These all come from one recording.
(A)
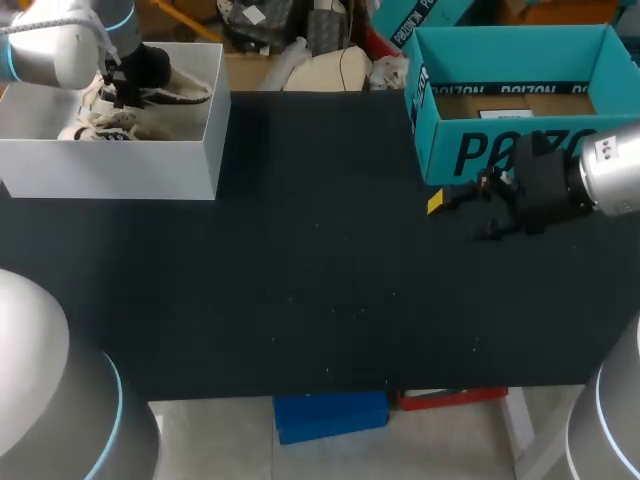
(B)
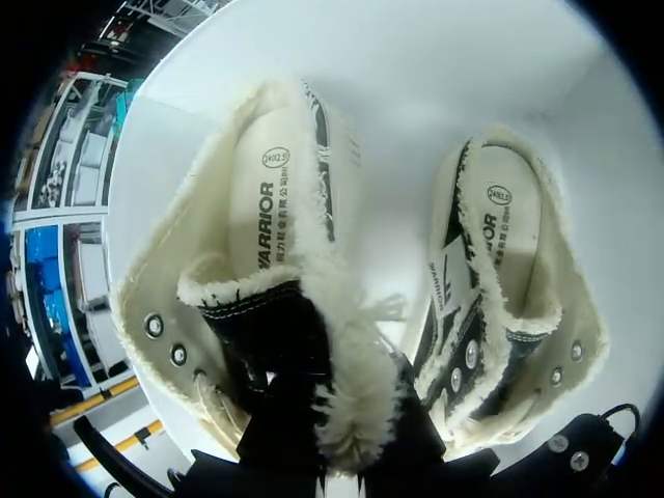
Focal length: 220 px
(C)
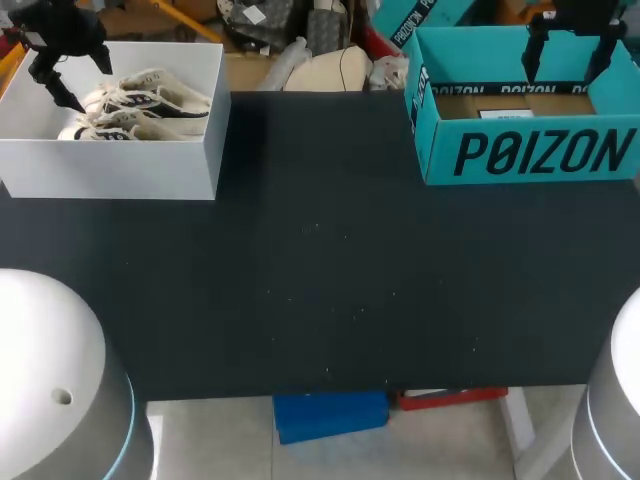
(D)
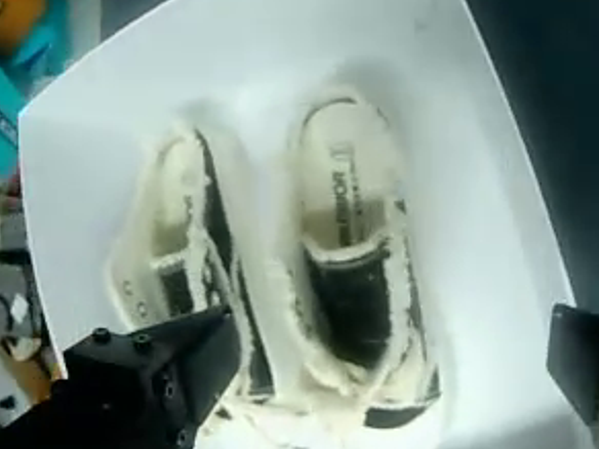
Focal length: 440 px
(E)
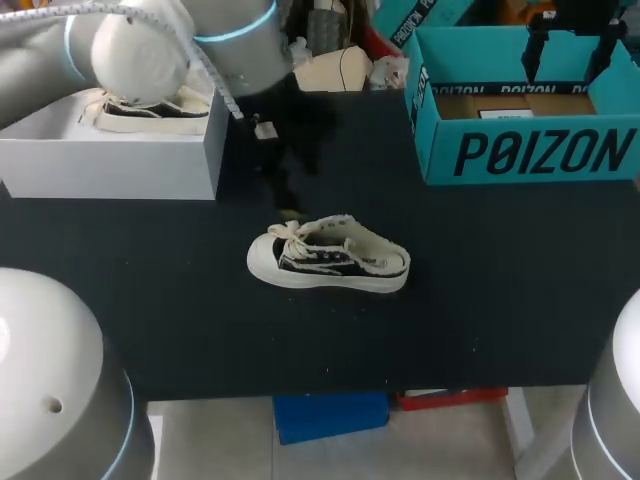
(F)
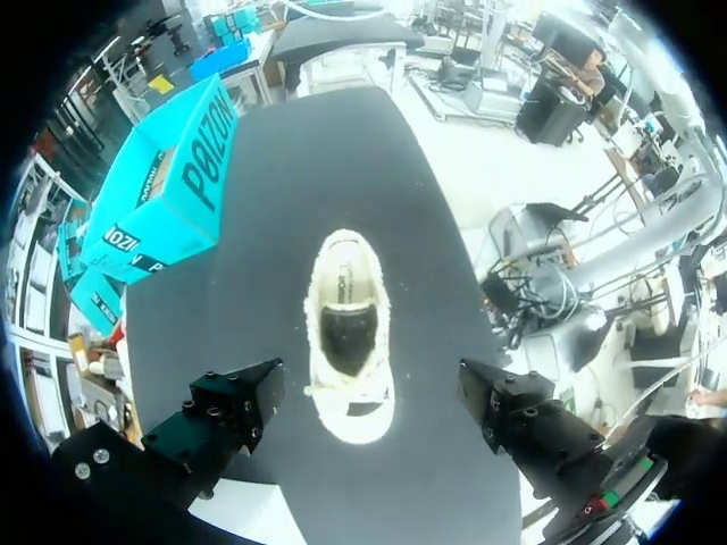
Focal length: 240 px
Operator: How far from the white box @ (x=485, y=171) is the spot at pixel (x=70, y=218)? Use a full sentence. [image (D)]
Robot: The distance of the spot at pixel (x=70, y=218) from the white box @ (x=485, y=171) is about 302 mm.
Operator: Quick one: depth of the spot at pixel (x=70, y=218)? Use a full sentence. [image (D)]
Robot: Looking through the camera, the spot at pixel (x=70, y=218) is about 293 mm away.
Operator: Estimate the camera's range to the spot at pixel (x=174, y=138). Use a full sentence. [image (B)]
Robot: The camera is separated from the spot at pixel (x=174, y=138) by 99 mm.
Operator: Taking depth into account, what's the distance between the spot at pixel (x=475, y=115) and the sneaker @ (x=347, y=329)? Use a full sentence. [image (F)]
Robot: The estimated distance from the sneaker @ (x=347, y=329) to the spot at pixel (x=475, y=115) is 1910 mm.
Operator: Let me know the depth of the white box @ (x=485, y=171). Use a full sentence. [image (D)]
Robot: Measured from the camera, the white box @ (x=485, y=171) is 277 mm away.
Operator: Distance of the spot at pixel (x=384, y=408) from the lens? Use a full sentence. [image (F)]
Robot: Looking through the camera, the spot at pixel (x=384, y=408) is about 237 mm away.
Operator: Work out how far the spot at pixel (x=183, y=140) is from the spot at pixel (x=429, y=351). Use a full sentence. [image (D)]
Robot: The spot at pixel (x=429, y=351) lies at a distance from the spot at pixel (x=183, y=140) of about 234 mm.
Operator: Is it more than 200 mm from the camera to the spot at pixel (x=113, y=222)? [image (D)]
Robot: yes
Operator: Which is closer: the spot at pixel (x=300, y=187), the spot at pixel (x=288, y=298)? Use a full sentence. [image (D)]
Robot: Looking at the spot at pixel (x=300, y=187) and the spot at pixel (x=288, y=298), the camera sits closer to the spot at pixel (x=288, y=298).
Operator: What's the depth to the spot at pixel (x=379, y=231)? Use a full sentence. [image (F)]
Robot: The spot at pixel (x=379, y=231) sits 350 mm from the camera.
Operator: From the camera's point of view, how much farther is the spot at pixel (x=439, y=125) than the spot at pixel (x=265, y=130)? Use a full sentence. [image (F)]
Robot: The front-to-back separation from the spot at pixel (x=265, y=130) back to the spot at pixel (x=439, y=125) is 998 mm.
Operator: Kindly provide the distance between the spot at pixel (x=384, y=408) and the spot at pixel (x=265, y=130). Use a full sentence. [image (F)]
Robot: The distance of the spot at pixel (x=384, y=408) from the spot at pixel (x=265, y=130) is about 572 mm.
